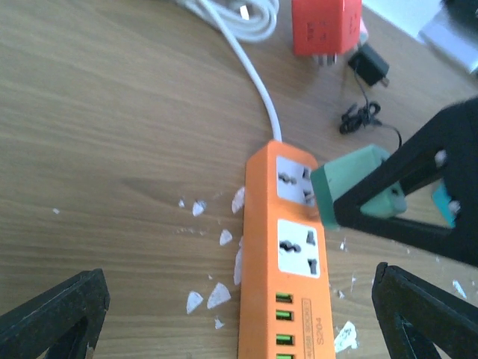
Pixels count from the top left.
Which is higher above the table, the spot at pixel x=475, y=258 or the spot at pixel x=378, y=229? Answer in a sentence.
It's the spot at pixel x=475, y=258.
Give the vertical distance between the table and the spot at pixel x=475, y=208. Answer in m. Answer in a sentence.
It's 0.13m up.
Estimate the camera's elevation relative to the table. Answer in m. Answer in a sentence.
The camera is at 0.18m.
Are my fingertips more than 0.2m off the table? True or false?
False
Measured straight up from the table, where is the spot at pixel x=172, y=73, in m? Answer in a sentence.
It's 0.00m up.
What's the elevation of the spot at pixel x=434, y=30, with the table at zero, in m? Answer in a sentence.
It's 0.14m up.
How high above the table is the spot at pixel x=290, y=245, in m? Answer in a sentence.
Its height is 0.03m.
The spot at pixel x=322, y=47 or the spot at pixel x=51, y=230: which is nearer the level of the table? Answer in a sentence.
The spot at pixel x=51, y=230 is lower.
